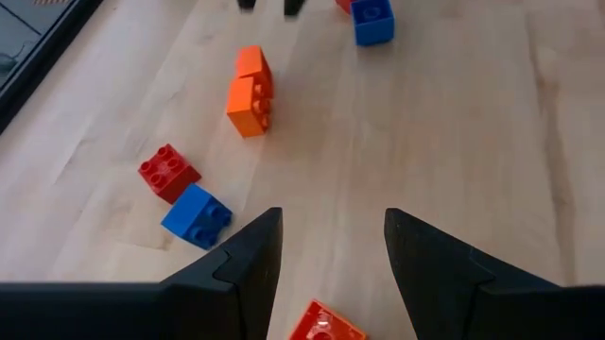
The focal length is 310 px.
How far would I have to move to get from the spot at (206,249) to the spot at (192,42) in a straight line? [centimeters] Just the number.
22.9

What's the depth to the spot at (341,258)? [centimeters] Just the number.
18.3

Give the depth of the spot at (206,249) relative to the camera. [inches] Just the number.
8.0

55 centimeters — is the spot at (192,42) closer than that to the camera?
Yes.

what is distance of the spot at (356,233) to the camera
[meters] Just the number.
0.189

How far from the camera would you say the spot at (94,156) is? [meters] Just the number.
0.272

